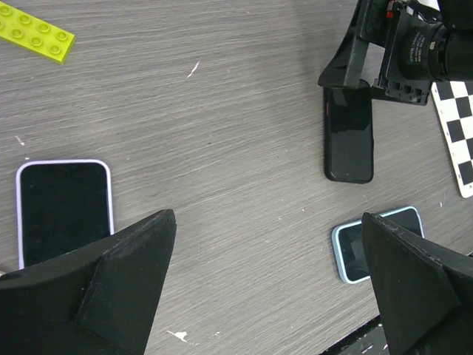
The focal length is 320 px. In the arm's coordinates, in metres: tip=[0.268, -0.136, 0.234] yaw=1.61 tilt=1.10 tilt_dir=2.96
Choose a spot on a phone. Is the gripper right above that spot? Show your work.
Phone: pixel (62, 186)
Spot straight below the gripper: (190, 229)
Offset right in the picture ~ -0.122 m
Offset up in the picture ~ 0.039 m
Picture right, in the arm's axes = (cos(yaw), sin(yaw)) = (cos(1.61), sin(1.61)) = (-0.039, 0.999)
Picture up, in the arm's axes = (-sin(yaw), cos(yaw)) = (-0.999, -0.039)
Move = offset right * picture right + offset up * picture up = -0.122 * (-0.039, 0.999) + 0.039 * (-0.999, -0.039) = (-0.034, -0.123) m
Target = tip + move = (0.268, -0.136) + (-0.034, -0.123) = (0.234, -0.259) m
Distance to move = sqrt((-0.034)**2 + (-0.123)**2) = 0.128 m
Lined up (within 0.02 m)? 0.128 >= 0.02, so no
